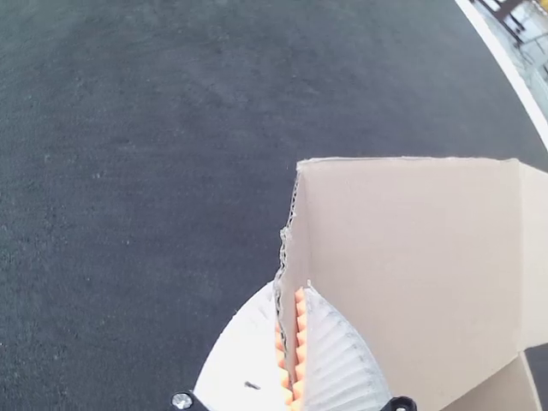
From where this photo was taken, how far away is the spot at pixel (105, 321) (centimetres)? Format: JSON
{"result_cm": 23.7}
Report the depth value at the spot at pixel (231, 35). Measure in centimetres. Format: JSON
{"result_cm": 40.3}
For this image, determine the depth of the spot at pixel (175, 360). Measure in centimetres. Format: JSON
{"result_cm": 24.8}
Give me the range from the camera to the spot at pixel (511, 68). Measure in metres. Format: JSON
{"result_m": 0.767}
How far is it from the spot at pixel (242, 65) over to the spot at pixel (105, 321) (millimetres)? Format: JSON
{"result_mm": 249}
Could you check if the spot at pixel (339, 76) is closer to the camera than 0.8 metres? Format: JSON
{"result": true}
